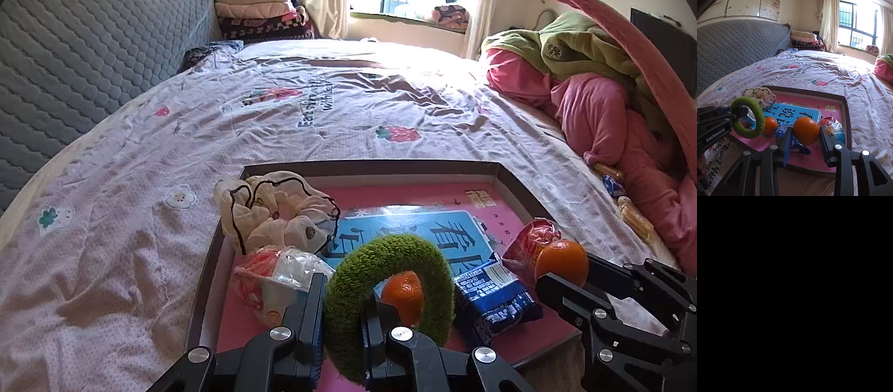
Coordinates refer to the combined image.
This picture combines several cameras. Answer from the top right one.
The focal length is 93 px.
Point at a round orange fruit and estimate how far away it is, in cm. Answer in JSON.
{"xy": [806, 131], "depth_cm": 10.6}
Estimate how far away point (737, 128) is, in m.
0.13
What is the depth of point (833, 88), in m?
0.38
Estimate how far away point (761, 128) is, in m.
0.14
